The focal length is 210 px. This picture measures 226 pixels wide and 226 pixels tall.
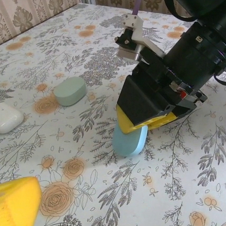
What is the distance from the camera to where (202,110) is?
322mm

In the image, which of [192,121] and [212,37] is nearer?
[212,37]

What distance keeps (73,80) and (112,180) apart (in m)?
0.20

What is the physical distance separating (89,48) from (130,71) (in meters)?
0.15

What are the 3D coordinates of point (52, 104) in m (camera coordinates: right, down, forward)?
(-0.103, -0.015, 0.370)

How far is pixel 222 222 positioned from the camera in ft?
0.68

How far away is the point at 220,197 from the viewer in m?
0.22

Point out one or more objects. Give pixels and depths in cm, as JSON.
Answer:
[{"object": "white case", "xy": [2, 117], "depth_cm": 33.0}, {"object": "blue case", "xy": [129, 139], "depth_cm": 26.3}]

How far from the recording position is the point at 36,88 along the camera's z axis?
1.340ft

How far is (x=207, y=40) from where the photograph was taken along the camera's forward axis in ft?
0.64

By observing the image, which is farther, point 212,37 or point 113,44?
point 113,44

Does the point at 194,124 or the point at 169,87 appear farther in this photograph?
the point at 194,124

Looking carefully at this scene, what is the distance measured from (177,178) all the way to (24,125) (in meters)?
0.25

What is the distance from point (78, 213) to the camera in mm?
234

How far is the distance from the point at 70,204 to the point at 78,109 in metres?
0.16

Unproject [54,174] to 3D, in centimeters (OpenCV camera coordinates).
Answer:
(-7.4, 7.9, 27.3)

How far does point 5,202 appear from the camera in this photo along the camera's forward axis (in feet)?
0.25

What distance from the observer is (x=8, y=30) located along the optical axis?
0.58m
